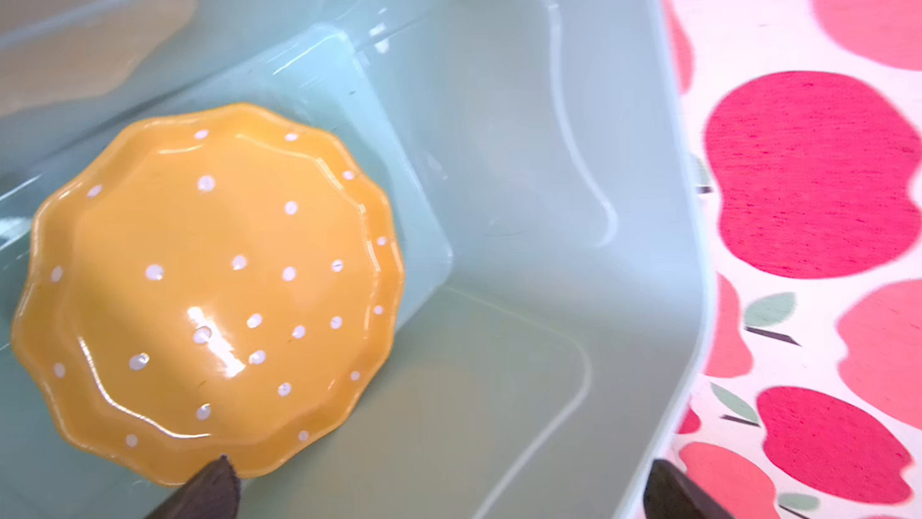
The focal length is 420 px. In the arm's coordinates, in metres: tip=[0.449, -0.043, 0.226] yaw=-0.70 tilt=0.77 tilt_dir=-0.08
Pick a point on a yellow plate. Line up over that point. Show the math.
Yellow plate: at (203, 326)
Where the gripper would land: (228, 322)
Gap right in the picture ≈ -0.013 m
Gap up in the picture ≈ 0.000 m
Picture right, in the arm's axes = (cos(yaw), sin(yaw)) = (cos(-0.70), sin(-0.70)) = (0.765, -0.644)
Picture up, in the arm's axes = (-sin(yaw), cos(yaw)) = (0.644, 0.765)
Move = gap right × picture right + gap up × picture up = -0.013 × (0.765, -0.644) + 0.000 × (0.644, 0.765) = (-0.010, 0.008) m
Target = tip + move = (0.449, -0.043) + (-0.010, 0.008) = (0.439, -0.035) m
Distance to move = √((-0.010)² + 0.008²) = 0.013 m
Lined up to begin with (within 0.02 m)? 0.013 < 0.02, so yes
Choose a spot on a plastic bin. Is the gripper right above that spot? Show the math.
Plastic bin: at (429, 11)
Where the gripper would land: (228, 322)
Gap right in the picture ≈ 0.084 m
Gap up in the picture ≈ 0.155 m
Picture right, in the arm's axes = (cos(yaw), sin(yaw)) = (cos(-0.70), sin(-0.70)) = (0.765, -0.644)
Picture up, in the arm's axes = (-sin(yaw), cos(yaw)) = (0.644, 0.765)
Move = gap right × picture right + gap up × picture up = 0.084 × (0.765, -0.644) + 0.155 × (0.644, 0.765) = (0.164, 0.064) m
Target = tip + move = (0.449, -0.043) + (0.164, 0.064) = (0.613, 0.021) m
Distance to move = √(0.164² + 0.064²) = 0.176 m
Lined up (within 0.02 m)? 0.176 ≥ 0.02, so no
